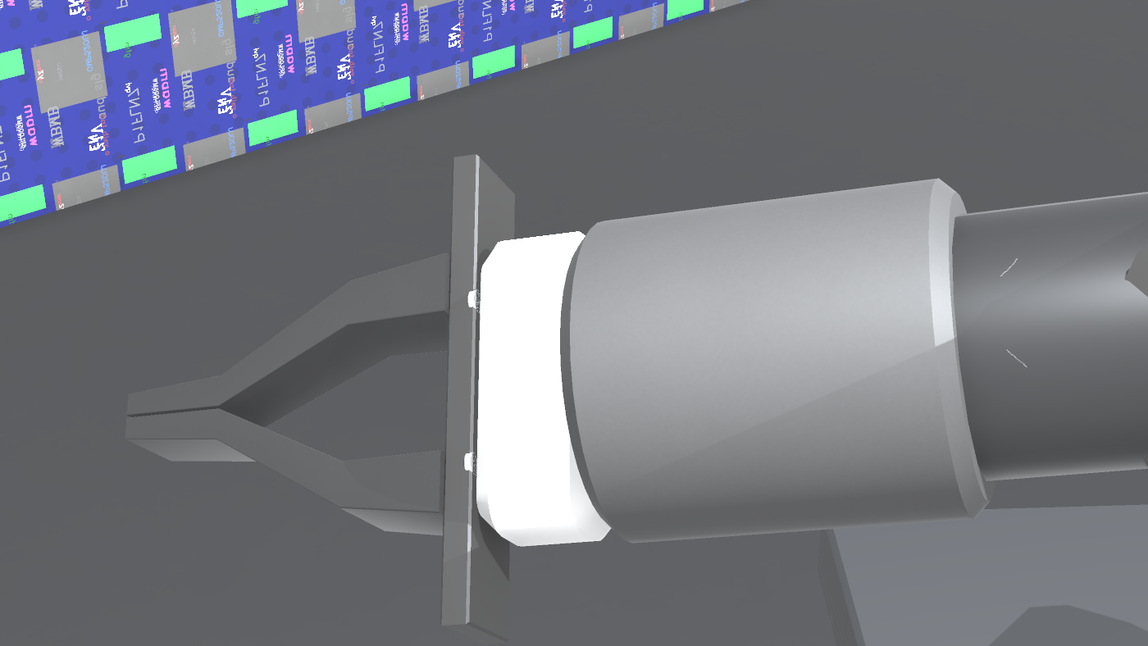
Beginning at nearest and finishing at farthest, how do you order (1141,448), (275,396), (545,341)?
1. (1141,448)
2. (545,341)
3. (275,396)

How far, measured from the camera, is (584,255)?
357 millimetres

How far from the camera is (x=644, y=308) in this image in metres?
0.34

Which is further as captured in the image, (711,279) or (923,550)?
(923,550)

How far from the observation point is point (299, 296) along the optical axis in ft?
7.39

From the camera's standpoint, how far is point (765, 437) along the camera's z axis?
0.34 m

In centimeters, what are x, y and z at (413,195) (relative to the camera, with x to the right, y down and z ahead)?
(-21.1, -16.8, 247.7)

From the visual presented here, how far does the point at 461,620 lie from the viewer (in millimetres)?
360

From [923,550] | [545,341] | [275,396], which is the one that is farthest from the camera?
[923,550]

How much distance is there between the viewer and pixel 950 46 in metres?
2.91

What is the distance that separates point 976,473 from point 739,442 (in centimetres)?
4.3

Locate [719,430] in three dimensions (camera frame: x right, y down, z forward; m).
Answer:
(0.026, 0.019, 0.339)

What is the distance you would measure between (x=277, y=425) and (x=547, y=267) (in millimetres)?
1677

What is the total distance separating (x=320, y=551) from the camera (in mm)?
1834

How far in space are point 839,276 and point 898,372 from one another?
2.0 centimetres

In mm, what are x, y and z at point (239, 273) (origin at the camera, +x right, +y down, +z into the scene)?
(-409, -61, 2299)

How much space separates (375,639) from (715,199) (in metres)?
0.95

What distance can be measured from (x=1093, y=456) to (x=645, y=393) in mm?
81

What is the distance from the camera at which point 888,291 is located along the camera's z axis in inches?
12.98

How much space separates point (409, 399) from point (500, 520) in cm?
170.6

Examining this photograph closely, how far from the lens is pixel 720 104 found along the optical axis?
272.4 cm

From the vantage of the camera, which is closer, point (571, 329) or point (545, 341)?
point (571, 329)

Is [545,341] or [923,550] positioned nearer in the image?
[545,341]
